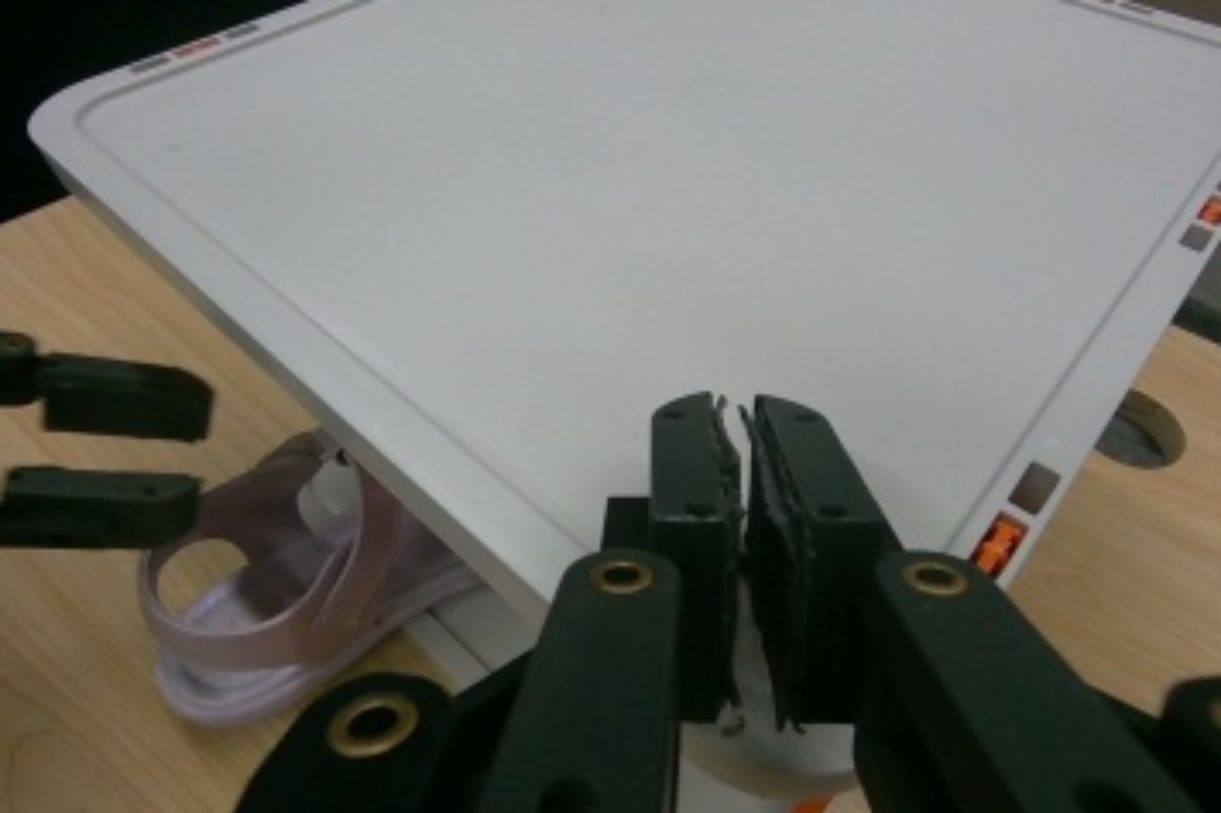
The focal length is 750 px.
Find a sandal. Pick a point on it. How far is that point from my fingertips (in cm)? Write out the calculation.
Where the fingertips would meet: at (726, 454), depth ≈ 11.2 cm
Sandal: at (348, 571), depth ≈ 23.9 cm
Forward = object depth - fingertip depth = 23.9 - 11.2 = 12.7 cm
Right of the fingertips ≈ -11.2 cm
Down from the fingertips ≈ 4.5 cm
Distance = √(forward² + right² + down²) = √(12.7² + (-11.2)² + 4.5²) = 17.5 cm
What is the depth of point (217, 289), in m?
0.141
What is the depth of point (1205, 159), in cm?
17.8
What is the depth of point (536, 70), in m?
0.202
